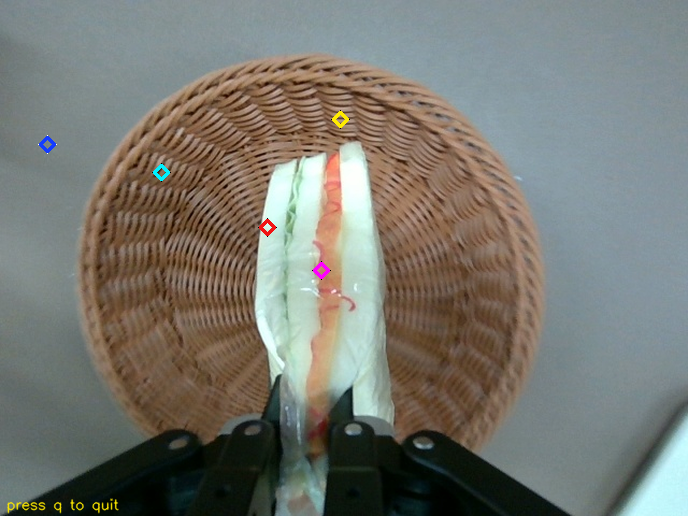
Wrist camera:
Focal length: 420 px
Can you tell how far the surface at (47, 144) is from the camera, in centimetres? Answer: 30.8 centimeters
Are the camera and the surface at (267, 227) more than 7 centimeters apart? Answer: yes
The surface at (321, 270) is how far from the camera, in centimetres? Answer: 15.3 centimeters
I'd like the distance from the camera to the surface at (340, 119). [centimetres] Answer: 26.2 centimeters
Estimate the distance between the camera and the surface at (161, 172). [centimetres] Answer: 26.8 centimeters
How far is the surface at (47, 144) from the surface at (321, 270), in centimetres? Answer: 27.9 centimeters
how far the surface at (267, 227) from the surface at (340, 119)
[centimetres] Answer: 12.5 centimeters
